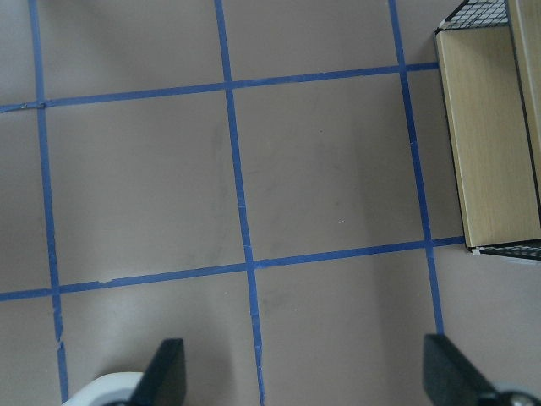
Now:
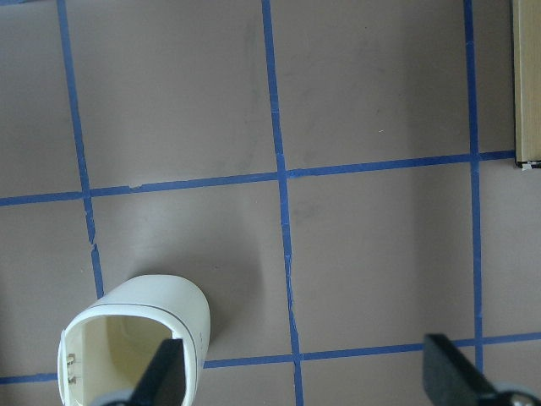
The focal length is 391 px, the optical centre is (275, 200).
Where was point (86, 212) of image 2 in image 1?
[54, 309]
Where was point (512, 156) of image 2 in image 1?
[462, 241]
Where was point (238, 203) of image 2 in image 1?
[208, 295]
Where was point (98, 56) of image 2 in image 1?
[75, 159]
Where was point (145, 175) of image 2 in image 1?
[116, 270]
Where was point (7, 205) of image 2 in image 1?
out of view
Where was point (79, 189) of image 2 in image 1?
[48, 286]
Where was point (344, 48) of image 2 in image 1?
[303, 149]
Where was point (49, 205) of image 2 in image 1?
[16, 303]
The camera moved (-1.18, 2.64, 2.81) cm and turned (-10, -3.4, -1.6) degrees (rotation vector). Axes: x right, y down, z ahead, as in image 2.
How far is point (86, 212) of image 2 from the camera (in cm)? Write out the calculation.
Same point in image 1: (54, 309)
Lens distortion: small
Corrected for the turn = (54, 309) rotated by (10, 3.4, 1.6) degrees = (88, 231)
Disparity in y = 231 - 212 = 19 px
Pixels from centre = 231 - 200 = 31 px
Depth = (focal length · move down - pixels from centre · move ahead) / disparity = (391 · 2.64 - 31 · 2.81) / 19 = (1032.24 - 87.11) / 19 = 945.13 / 19 = 49.7 cm
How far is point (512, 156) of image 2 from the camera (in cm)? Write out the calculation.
Same point in image 1: (462, 241)
Lens distortion: small
Corrected for the turn = (462, 241) rotated by (10, 3.4, 1.6) degrees = (490, 178)
Disparity in x = 490 - 512 = -22 px
Pixels from centre = 490 - 275 = 215 px
Depth = (focal length · move right - pixels from centre · move ahead) / disparity = (391 · (-1.18) - 215 · 2.81) / (-22) = (-461.38 - 604.15) / (-22) = -1065.53 / (-22) = 48.4 cm
